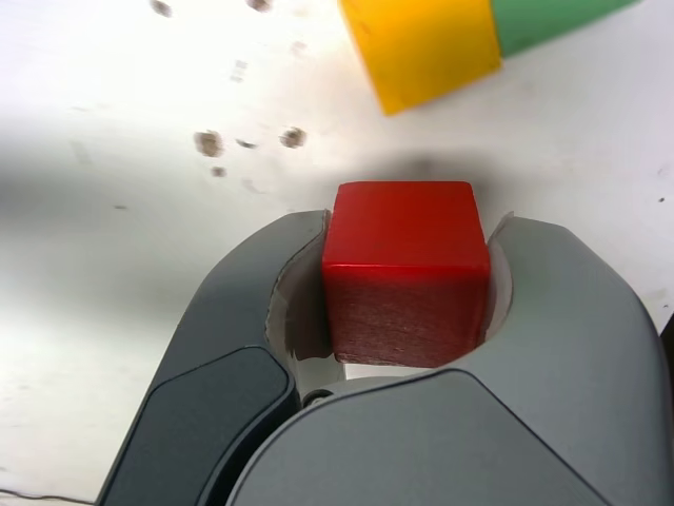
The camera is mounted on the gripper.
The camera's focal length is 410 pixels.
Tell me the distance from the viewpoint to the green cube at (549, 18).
~11.9 cm
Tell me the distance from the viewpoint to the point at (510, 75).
~16.7 cm
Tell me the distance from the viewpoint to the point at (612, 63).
~16.3 cm
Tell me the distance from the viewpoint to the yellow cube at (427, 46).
~12.5 cm
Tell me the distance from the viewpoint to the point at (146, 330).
~27.4 cm
